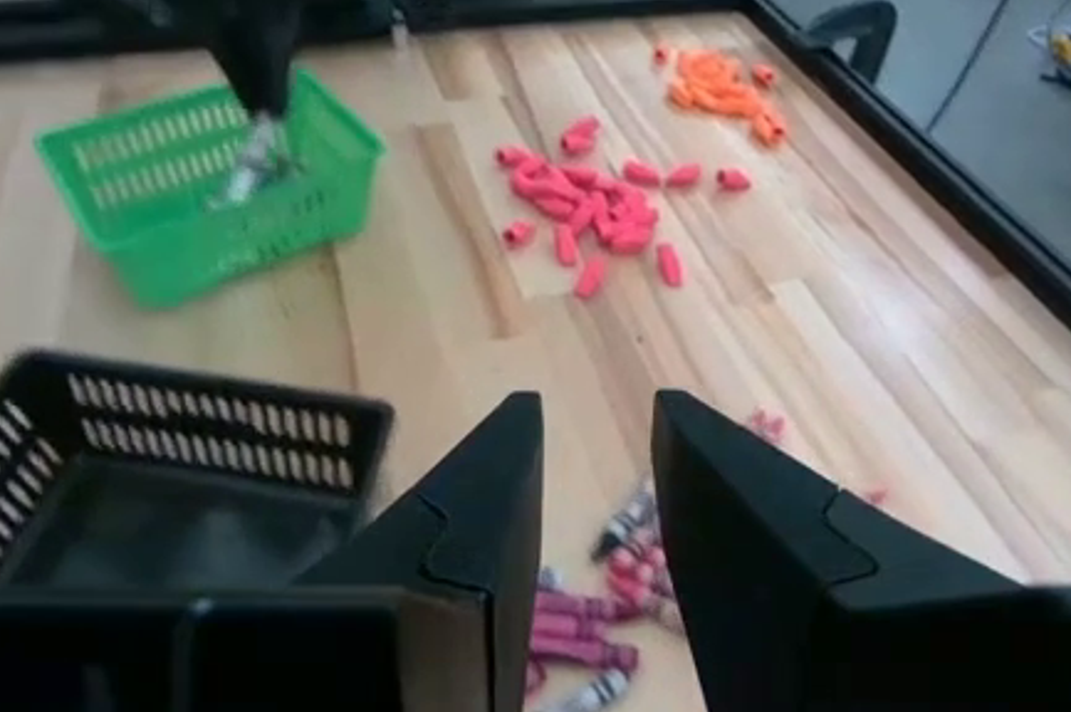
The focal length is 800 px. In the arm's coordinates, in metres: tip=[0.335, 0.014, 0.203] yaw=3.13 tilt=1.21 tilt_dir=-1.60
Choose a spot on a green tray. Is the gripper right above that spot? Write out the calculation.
Green tray: pixel (142, 161)
Spot straight below the gripper: below the image
Offset right in the image ≈ -0.226 m
Offset up in the image ≈ 0.315 m
Image right, in the arm's axes = (cos(yaw), sin(yaw)) = (cos(3.13), sin(3.13)) = (-1.000, 0.012)
Image up, in the arm's axes = (-sin(yaw), cos(yaw)) = (-0.012, -1.000)
Move = offset right × image right + offset up × image up = -0.226 × (-1.000, 0.012) + 0.315 × (-0.012, -1.000) = (0.222, -0.318) m
New position = tip + move = (0.335, 0.014) + (0.222, -0.318) = (0.557, -0.304) m
Distance to move = √(0.222² + (-0.318)²) = 0.388 m
Lined up (within 0.02 m)? 0.388 ≥ 0.02, so no
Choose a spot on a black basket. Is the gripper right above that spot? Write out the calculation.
Black basket: pixel (124, 475)
Spot straight below the gripper: below the image
Offset right in the image ≈ -0.172 m
Offset up in the image ≈ 0.128 m
Image right, in the arm's axes = (cos(yaw), sin(yaw)) = (cos(3.13), sin(3.13)) = (-1.000, 0.012)
Image up, in the arm's axes = (-sin(yaw), cos(yaw)) = (-0.012, -1.000)
Move = offset right × image right + offset up × image up = -0.172 × (-1.000, 0.012) + 0.128 × (-0.012, -1.000) = (0.170, -0.130) m
New position = tip + move = (0.335, 0.014) + (0.170, -0.130) = (0.505, -0.116) m
Distance to move = √(0.170² + (-0.130)²) = 0.214 m
Lined up (within 0.02 m)? 0.214 ≥ 0.02, so no
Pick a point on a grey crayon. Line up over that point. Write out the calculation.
Grey crayon: pixel (614, 686)
Spot straight below the gripper: below the image
Offset right in the image ≈ 0.030 m
Offset up in the image ≈ 0.050 m
Image right, in the arm's axes = (cos(yaw), sin(yaw)) = (cos(3.13), sin(3.13)) = (-1.000, 0.012)
Image up, in the arm's axes = (-sin(yaw), cos(yaw)) = (-0.012, -1.000)
Move = offset right × image right + offset up × image up = 0.030 × (-1.000, 0.012) + 0.050 × (-0.012, -1.000) = (-0.031, -0.050) m
New position = tip + move = (0.335, 0.014) + (-0.031, -0.050) = (0.304, -0.036) m
Distance to move = √((-0.031)² + (-0.050)²) = 0.059 m
Lined up to begin with (within 0.02 m)? 0.059 ≥ 0.02, so no
